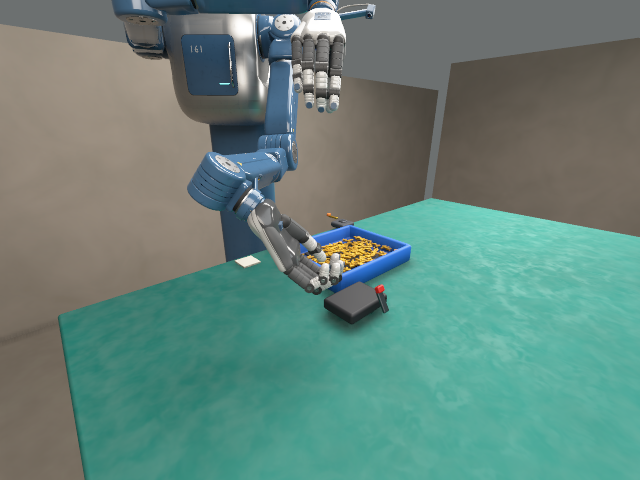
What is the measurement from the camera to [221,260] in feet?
8.283

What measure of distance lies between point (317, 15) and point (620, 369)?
37.16 inches

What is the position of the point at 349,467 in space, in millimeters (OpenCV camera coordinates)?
(42, 322, 420)

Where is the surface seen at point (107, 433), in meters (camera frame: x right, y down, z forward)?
(-0.332, 0.303, 0.465)

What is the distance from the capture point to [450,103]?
13.024 ft

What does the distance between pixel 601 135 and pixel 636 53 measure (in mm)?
707

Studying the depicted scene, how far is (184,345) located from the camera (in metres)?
0.649

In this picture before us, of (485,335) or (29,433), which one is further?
(29,433)

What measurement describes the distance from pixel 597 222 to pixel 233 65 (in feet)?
12.922

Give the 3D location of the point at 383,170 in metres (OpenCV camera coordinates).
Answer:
(0.798, -0.873, 3.731)

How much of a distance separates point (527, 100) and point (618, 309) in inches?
137.55

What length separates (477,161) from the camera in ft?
12.798

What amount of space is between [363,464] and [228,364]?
310 millimetres

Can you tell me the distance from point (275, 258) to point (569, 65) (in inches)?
160.11

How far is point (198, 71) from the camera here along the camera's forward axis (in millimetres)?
1027

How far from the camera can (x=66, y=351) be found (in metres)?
0.631

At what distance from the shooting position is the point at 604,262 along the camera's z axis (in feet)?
3.436

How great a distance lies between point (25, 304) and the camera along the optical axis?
1.732 m

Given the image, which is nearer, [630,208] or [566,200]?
[630,208]

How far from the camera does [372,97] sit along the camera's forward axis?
10.619ft

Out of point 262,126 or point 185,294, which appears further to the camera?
point 262,126

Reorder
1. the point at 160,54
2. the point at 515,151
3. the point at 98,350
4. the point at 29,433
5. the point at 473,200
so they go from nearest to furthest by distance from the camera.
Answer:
the point at 98,350 < the point at 160,54 < the point at 29,433 < the point at 515,151 < the point at 473,200

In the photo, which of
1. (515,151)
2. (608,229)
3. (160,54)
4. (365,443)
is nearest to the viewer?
(365,443)
